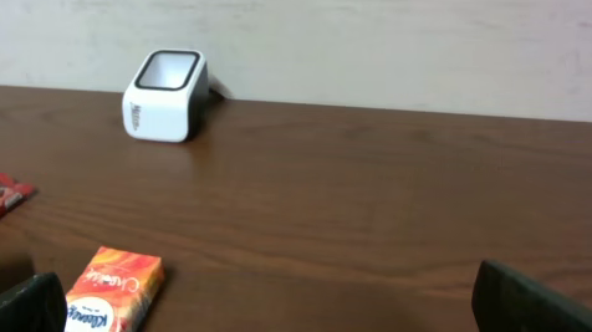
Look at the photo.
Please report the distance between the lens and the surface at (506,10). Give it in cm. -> 52.2 cm
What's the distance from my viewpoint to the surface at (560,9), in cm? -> 51.3 cm
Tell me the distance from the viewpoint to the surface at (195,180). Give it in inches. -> 17.2 in
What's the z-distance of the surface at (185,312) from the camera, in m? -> 0.291 m
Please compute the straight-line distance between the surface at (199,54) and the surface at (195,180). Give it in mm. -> 194 mm
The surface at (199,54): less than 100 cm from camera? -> yes
